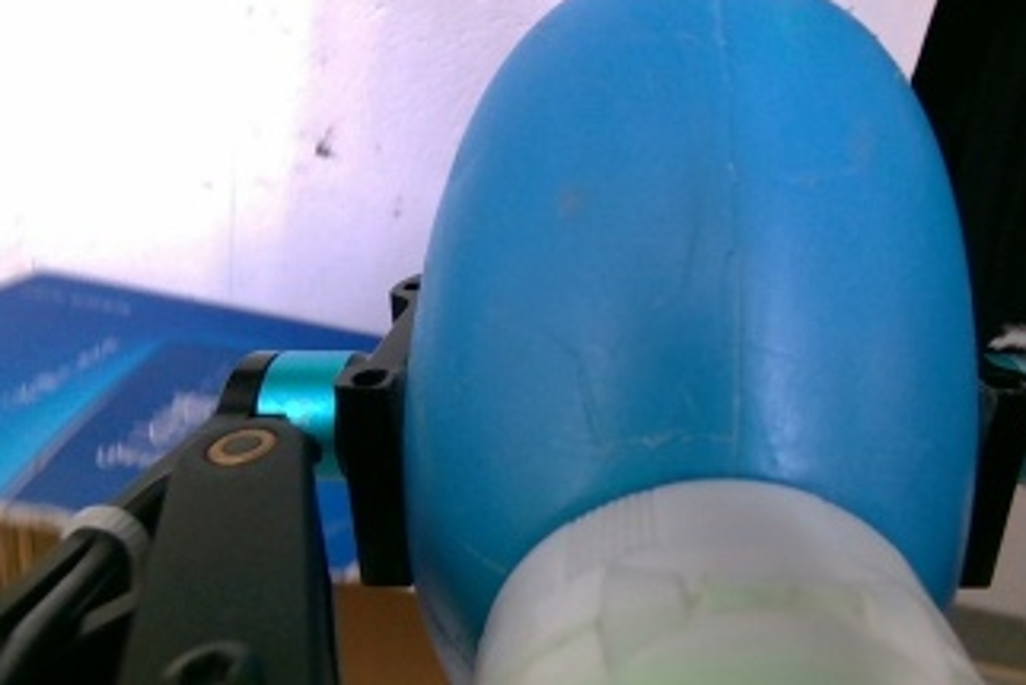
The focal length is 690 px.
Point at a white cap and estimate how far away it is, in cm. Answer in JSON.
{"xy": [715, 606], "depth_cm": 5.2}
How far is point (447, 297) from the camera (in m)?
0.08
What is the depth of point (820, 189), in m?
0.07
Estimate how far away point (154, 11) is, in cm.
29.3
